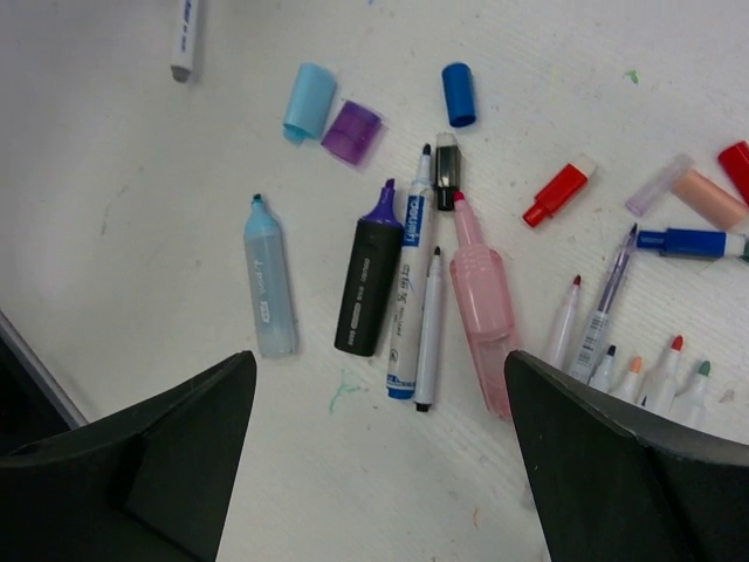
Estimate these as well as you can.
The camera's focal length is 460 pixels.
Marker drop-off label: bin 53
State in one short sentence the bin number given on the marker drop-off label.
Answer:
The label gives bin 53.
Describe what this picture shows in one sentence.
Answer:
Uncapped markers and highlighters lie with loose caps on a whitish surface, with two dark gripper fingers reaching in from the bottom of the view.
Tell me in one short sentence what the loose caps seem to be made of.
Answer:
They seem to be made of plastic.
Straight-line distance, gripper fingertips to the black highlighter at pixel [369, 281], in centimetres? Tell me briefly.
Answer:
Right now, the black highlighter at pixel [369, 281] is 10.3 centimeters from the gripper tips.
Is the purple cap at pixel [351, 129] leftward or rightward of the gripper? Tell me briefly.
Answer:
To center on the purple cap at pixel [351, 129], the arm must translate left.
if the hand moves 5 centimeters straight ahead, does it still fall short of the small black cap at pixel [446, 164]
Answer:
yep
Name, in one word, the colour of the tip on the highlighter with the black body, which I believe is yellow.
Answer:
Purple
